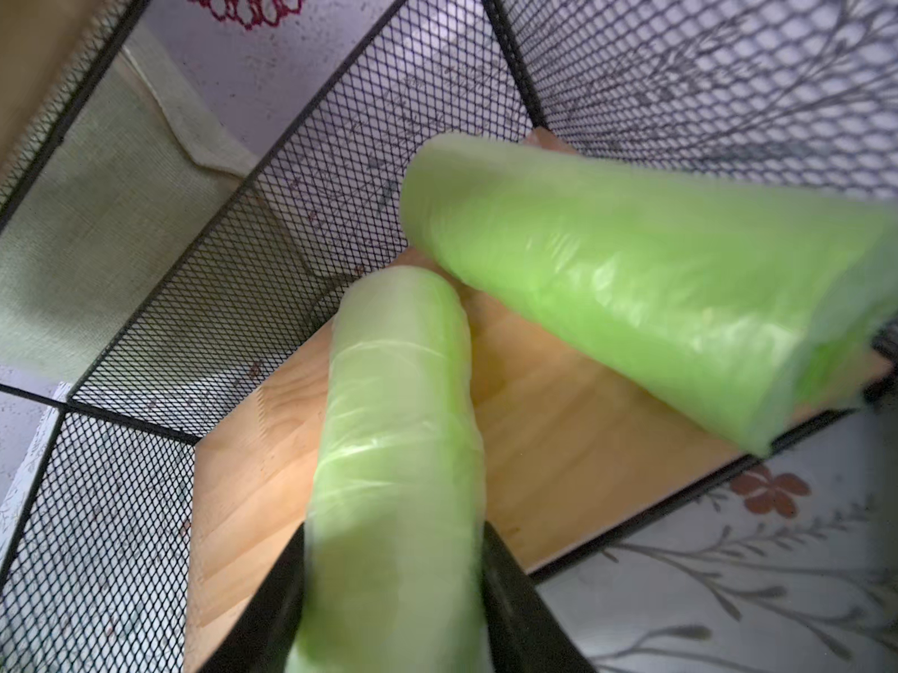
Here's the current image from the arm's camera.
[INFO] the green roll @ (392, 613) fingertip range: 0.8in.
